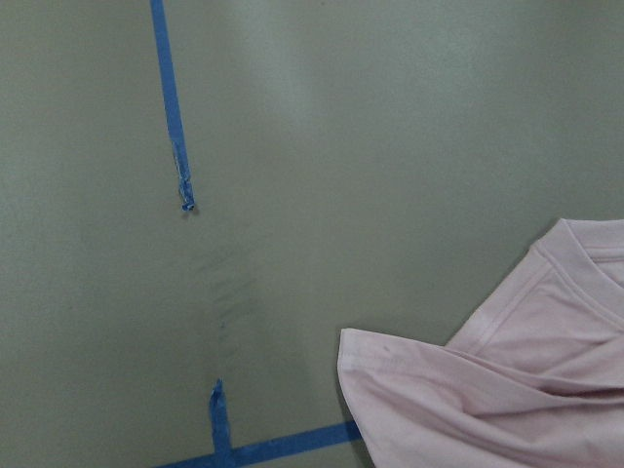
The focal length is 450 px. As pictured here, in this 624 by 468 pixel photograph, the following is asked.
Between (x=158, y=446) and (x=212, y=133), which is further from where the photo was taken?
(x=212, y=133)

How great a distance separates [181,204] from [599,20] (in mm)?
306

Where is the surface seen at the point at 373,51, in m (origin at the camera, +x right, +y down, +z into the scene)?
(0.043, -0.129, 0.315)

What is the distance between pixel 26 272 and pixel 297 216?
17.6cm

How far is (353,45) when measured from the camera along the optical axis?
31.8 cm

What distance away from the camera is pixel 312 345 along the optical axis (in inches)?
10.16

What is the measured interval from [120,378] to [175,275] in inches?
2.61

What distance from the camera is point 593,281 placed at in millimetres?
254

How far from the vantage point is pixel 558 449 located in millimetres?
229

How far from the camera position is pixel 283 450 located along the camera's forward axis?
0.243 m

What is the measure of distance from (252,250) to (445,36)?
0.650 ft

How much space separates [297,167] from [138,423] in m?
0.178

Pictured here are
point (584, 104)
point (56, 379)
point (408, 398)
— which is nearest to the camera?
point (408, 398)

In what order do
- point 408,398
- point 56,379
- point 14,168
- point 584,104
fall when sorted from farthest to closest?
point 14,168, point 584,104, point 56,379, point 408,398

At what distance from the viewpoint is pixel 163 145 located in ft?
1.005

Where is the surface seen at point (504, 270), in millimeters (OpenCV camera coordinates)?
(111, 20, 261)

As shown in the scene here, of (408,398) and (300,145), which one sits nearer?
(408,398)

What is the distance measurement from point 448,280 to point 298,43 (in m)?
0.194

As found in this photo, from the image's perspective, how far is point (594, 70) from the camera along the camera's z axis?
29.5 centimetres

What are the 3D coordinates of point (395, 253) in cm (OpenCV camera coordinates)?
(4.9, 1.0, 27.0)

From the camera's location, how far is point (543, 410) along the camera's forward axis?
236 mm

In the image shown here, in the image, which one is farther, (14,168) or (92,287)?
(14,168)

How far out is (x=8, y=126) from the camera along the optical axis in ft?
1.061
